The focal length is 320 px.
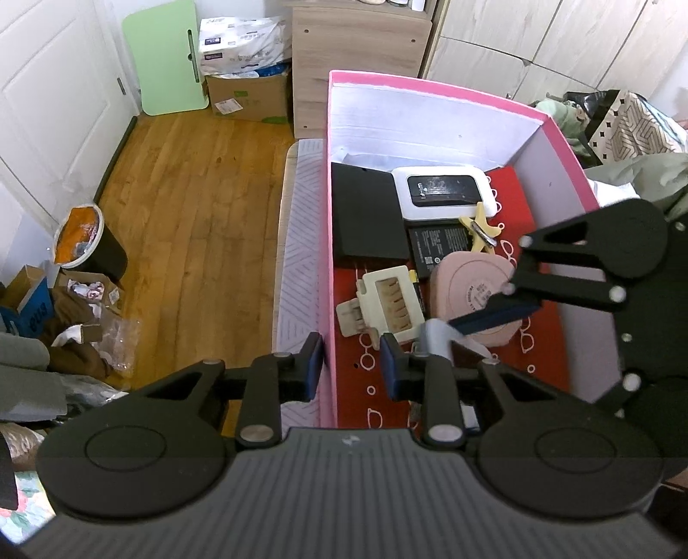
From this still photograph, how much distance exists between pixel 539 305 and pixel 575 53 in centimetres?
128.1

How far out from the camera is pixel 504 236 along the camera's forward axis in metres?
0.269

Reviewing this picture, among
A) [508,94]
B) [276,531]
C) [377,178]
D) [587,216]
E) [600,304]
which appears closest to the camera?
[276,531]

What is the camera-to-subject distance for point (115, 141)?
43.51 inches

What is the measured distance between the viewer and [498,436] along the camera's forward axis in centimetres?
5.5

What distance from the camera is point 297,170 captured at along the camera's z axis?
29.4 centimetres

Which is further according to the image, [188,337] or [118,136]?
[118,136]

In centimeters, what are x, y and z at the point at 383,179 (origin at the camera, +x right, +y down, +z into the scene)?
(2.9, -7.3, 27.1)

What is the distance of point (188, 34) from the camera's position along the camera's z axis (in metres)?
0.946

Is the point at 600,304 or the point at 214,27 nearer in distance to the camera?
the point at 600,304

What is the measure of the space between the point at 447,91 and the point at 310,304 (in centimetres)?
19.8

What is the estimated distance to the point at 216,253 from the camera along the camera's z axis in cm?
100.0

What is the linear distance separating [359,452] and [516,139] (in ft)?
1.005

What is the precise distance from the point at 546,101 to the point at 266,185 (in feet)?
3.765

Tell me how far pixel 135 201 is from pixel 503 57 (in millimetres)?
1491

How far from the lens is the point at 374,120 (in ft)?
0.786

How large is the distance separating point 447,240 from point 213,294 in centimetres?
85.6

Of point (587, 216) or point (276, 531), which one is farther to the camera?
point (587, 216)

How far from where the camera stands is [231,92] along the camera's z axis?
1.129m

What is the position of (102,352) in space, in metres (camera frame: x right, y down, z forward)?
(-0.760, 0.271, 0.740)

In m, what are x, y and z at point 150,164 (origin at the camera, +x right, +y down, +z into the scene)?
(-0.853, -0.428, 1.134)

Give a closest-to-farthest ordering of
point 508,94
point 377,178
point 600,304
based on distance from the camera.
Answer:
point 600,304 < point 377,178 < point 508,94

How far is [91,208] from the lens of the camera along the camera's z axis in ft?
2.336
